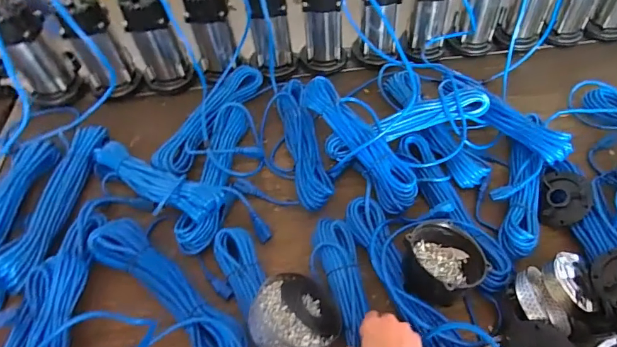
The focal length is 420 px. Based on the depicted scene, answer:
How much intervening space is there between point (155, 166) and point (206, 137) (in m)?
0.113

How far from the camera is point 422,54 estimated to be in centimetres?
103.2

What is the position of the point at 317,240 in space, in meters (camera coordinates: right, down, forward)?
(0.019, 0.116, 0.729)

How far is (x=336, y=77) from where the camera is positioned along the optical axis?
1.129 meters

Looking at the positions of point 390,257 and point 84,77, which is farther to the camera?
point 84,77

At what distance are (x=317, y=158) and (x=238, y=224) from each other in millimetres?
202

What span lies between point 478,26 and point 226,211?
78.4 cm

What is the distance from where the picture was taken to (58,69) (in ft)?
3.457

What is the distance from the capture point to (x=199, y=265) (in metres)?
0.767

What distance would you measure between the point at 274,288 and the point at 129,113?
0.648 metres

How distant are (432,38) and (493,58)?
193mm

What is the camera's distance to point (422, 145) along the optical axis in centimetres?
85.3

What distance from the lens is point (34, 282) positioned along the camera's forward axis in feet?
2.300

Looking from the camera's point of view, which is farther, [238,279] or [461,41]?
[461,41]

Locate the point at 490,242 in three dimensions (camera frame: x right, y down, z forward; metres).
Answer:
(0.323, 0.121, 0.710)

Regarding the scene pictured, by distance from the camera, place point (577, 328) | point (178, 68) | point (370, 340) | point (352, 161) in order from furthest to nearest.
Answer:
point (178, 68), point (352, 161), point (577, 328), point (370, 340)

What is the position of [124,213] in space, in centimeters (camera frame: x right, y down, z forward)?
(-36.5, 7.9, 88.3)

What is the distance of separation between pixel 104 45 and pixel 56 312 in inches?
23.00

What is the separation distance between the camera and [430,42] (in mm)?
1059

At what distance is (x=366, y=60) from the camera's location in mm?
1086

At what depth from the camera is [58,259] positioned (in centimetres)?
71.9

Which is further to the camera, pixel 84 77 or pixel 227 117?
pixel 84 77

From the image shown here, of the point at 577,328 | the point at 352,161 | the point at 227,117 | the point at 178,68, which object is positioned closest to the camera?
the point at 577,328
